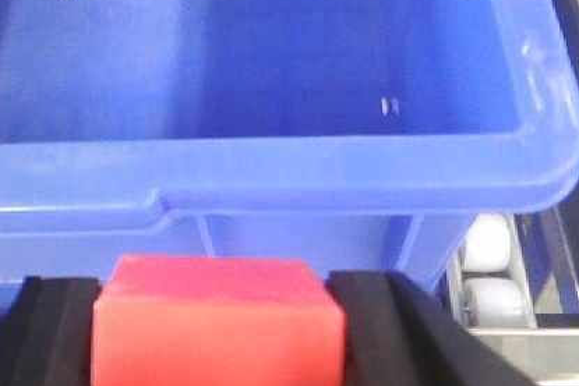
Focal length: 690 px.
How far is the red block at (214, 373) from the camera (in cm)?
9.3
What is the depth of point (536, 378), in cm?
34.4
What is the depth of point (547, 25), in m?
0.205
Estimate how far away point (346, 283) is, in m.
0.106
